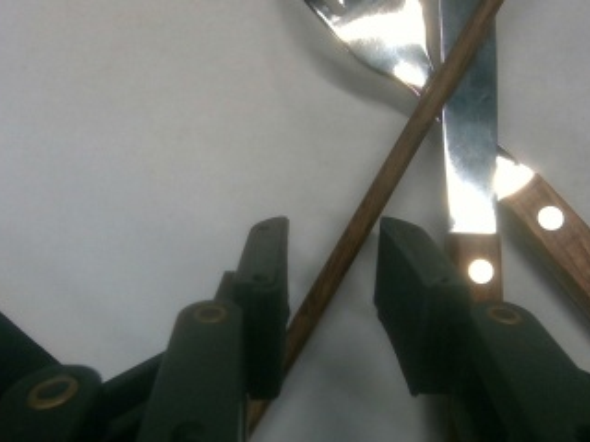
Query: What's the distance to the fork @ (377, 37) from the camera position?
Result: Roughly 11 cm.
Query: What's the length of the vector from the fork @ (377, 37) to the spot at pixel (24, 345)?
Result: About 14 cm, straight-line.
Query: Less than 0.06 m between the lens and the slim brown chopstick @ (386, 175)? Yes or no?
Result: no
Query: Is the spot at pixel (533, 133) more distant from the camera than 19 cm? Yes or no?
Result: no
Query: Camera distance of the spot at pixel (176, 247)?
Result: 12 cm or so.
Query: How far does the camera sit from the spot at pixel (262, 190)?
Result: About 12 cm.
